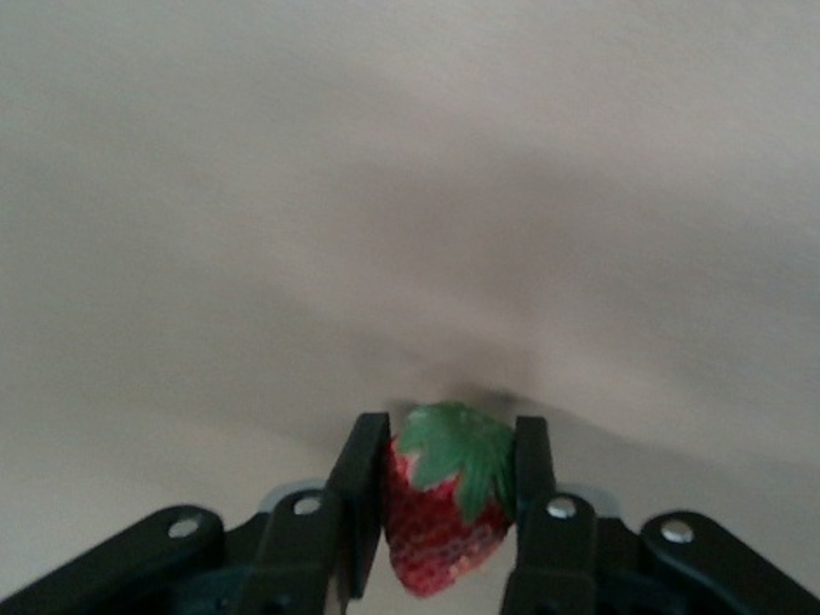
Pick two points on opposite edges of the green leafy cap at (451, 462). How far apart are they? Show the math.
True size ≈ 1.9 cm
Edge pixels: (417, 462), (511, 462)
Size in the image = 511 - 417 = 94 px
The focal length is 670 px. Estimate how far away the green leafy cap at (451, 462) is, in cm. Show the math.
Depth = focal length · true size / size in the image = 670 · 1.9 / 94 = 13.5 cm
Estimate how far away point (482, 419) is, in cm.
14.0
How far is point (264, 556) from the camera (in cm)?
10.2
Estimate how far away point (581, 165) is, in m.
0.148
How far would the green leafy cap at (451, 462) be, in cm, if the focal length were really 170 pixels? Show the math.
Depth = focal length · true size / size in the image = 170 · 1.9 / 94 = 3.4 cm
